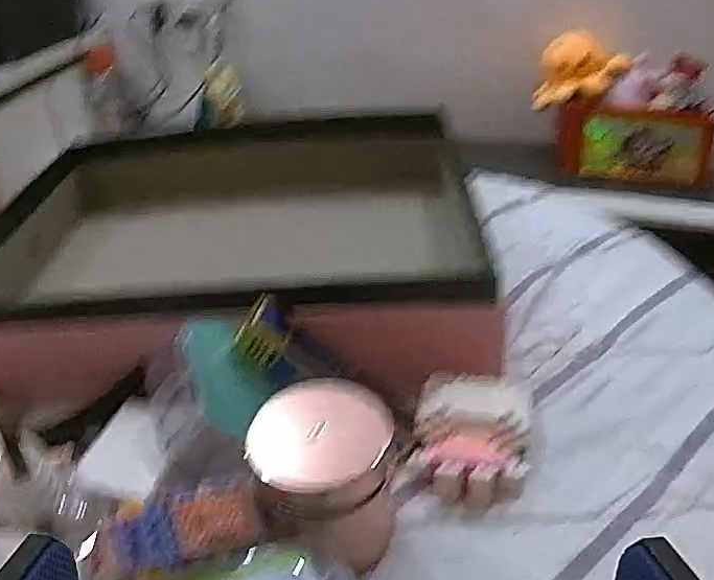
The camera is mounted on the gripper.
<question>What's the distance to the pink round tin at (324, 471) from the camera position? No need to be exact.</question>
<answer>I'd say 18 cm.</answer>
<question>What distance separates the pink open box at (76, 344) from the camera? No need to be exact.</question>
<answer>26 cm or so.</answer>
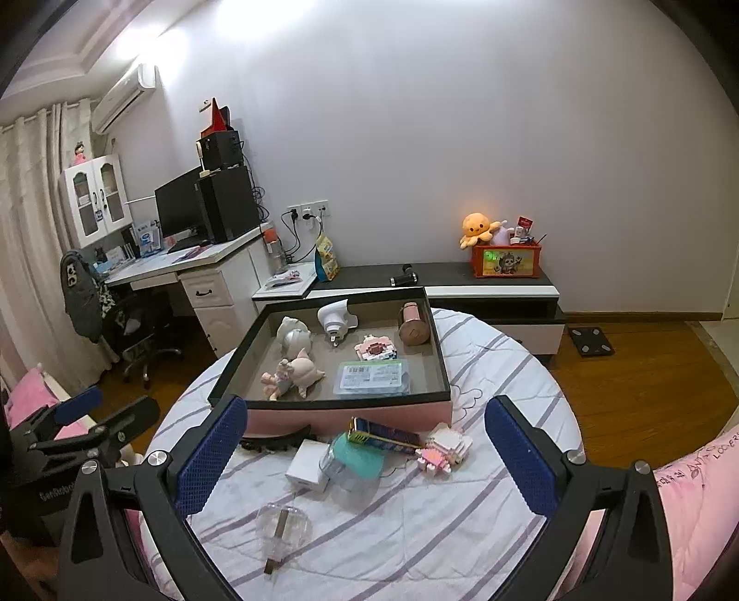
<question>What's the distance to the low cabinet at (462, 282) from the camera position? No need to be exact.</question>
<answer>I'd say 123 cm.</answer>
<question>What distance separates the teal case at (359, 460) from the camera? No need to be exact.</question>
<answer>23 cm or so.</answer>
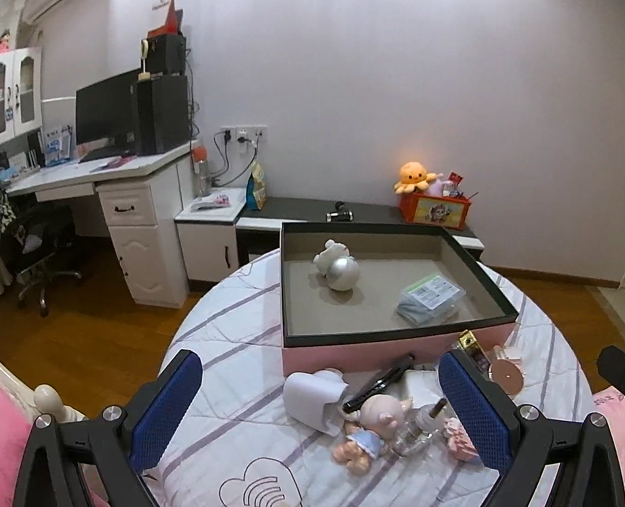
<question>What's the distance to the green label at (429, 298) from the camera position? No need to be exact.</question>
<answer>I'd say 33 cm.</answer>
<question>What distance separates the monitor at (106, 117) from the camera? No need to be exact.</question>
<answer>115 cm or so.</answer>
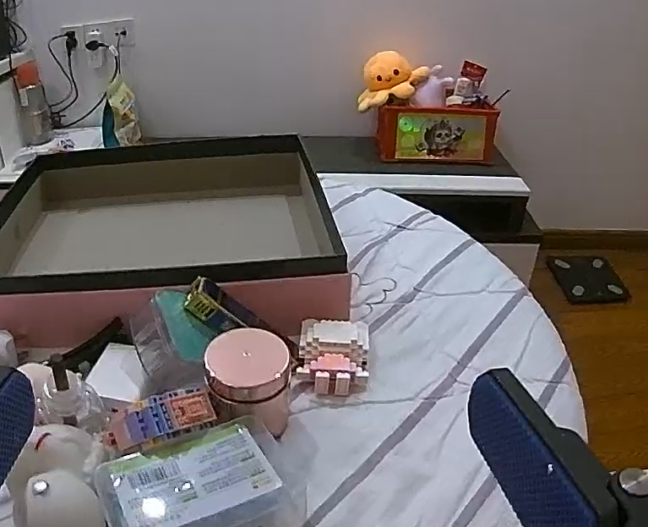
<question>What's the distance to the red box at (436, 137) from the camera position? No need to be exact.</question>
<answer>I'd say 137 cm.</answer>
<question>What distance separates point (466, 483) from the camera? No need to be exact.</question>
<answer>25 cm or so.</answer>
